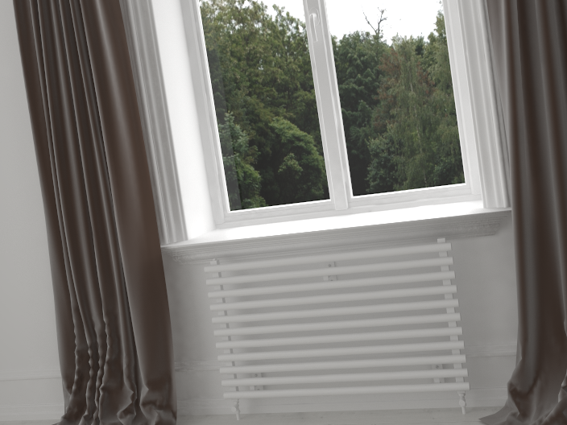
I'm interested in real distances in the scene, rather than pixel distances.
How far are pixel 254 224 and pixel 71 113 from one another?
2.83ft

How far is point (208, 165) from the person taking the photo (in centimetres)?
302

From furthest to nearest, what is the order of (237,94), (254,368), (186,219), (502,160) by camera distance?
1. (237,94)
2. (186,219)
3. (254,368)
4. (502,160)

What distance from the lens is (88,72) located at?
2.62 m

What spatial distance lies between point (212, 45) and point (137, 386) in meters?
1.41

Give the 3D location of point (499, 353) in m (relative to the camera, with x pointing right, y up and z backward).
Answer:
(0.74, -0.48, -2.46)

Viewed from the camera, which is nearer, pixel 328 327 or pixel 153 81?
pixel 328 327

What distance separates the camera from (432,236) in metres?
2.46

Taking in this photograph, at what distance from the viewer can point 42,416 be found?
3006 millimetres

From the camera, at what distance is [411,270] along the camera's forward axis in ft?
8.25

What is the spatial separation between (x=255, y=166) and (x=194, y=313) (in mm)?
669

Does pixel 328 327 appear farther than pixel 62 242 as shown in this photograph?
No

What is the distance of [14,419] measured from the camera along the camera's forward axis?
10.0 feet

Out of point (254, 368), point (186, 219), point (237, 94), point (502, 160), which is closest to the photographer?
point (502, 160)

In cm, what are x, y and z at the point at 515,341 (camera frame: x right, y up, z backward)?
(79, -44, -245)

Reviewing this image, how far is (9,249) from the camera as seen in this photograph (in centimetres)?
297

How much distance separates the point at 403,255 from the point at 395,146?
518 mm

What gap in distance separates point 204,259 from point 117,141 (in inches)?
21.5

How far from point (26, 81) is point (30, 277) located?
81 cm

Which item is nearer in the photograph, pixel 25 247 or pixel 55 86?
pixel 55 86

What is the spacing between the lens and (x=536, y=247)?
2299 millimetres

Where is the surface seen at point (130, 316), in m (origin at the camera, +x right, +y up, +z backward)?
(-0.58, -0.40, -2.72)

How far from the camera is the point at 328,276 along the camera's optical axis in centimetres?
252
